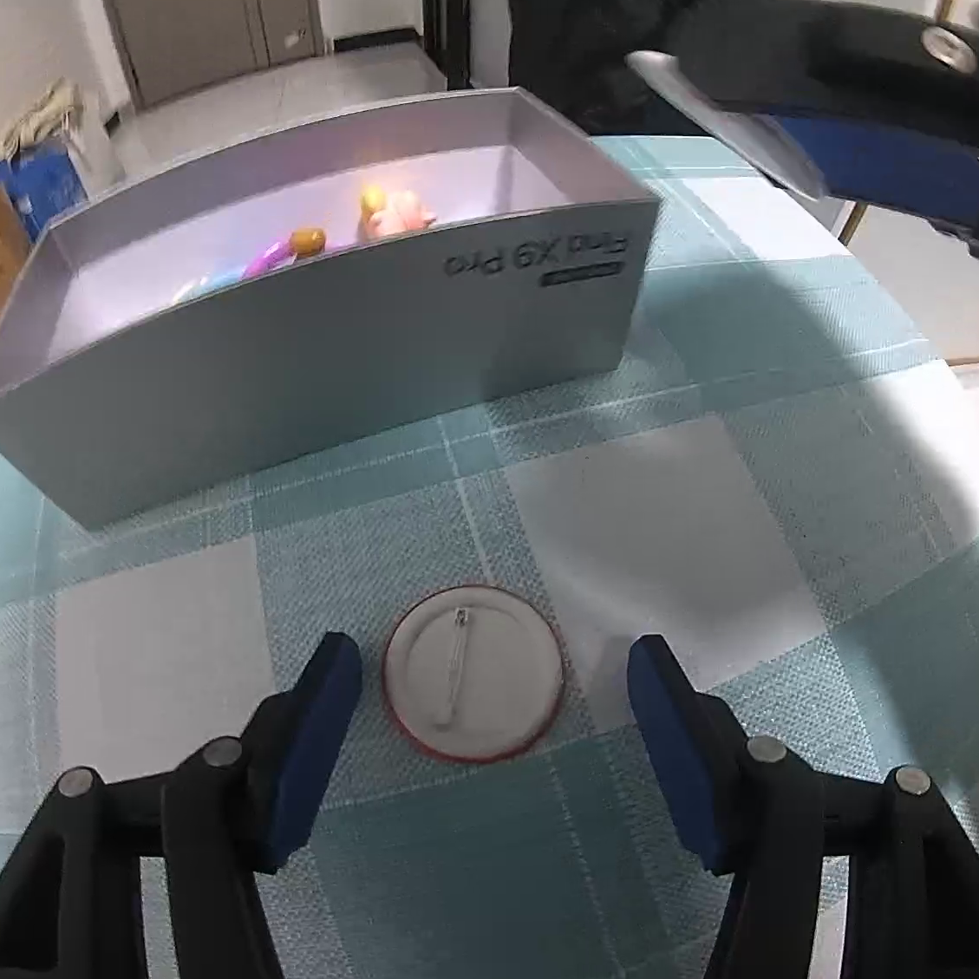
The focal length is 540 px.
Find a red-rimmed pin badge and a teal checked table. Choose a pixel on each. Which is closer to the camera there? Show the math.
Red-rimmed pin badge: pixel (474, 673), depth ≈ 11.7 cm
Teal checked table: pixel (795, 463), depth ≈ 14.5 cm
Depths: 11.7 < 14.5
Answer: red-rimmed pin badge
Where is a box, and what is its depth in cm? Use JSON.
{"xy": [336, 359], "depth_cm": 11.8}
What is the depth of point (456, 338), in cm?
12.7
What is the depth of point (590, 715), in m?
0.114
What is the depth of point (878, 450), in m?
0.148
